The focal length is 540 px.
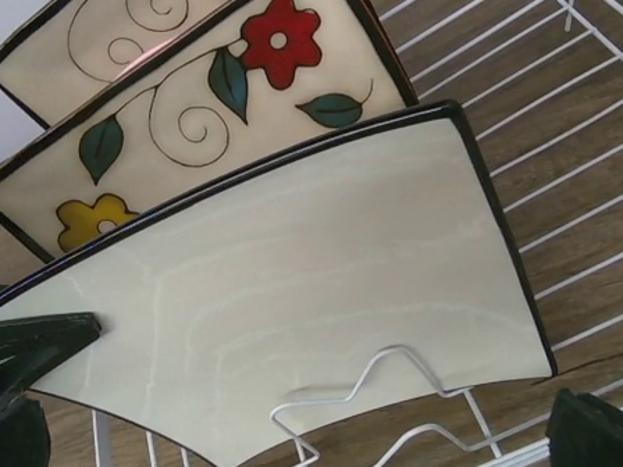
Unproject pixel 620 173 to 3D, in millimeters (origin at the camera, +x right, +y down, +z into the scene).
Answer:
(198, -39, 354)

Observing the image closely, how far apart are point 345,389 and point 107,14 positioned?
0.830 ft

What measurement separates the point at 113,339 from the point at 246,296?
2.38 inches

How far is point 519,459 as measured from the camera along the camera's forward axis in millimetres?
233

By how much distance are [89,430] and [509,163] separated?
0.41 metres

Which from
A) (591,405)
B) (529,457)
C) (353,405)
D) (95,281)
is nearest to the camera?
(591,405)

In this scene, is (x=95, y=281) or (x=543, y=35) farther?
(x=543, y=35)

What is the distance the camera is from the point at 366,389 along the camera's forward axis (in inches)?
11.45

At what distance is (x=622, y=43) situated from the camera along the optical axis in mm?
391

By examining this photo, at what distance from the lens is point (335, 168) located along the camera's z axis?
178 mm

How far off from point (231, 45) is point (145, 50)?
117 mm

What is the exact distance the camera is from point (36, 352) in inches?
8.05

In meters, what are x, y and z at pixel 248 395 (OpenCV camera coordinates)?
(-0.033, 0.083, 0.278)

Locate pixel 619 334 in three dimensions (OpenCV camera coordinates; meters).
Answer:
(0.176, 0.058, 0.317)

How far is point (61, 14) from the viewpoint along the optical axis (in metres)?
0.30

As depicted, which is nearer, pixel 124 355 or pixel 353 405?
pixel 124 355

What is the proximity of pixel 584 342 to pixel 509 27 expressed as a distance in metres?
0.26

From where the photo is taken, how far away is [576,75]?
1.297 feet

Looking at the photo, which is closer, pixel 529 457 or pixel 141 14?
pixel 529 457

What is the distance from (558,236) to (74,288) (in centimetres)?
29.3

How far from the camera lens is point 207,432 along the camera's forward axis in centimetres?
30.1

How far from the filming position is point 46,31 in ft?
1.00

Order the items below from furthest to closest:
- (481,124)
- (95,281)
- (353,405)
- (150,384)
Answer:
(481,124), (353,405), (150,384), (95,281)
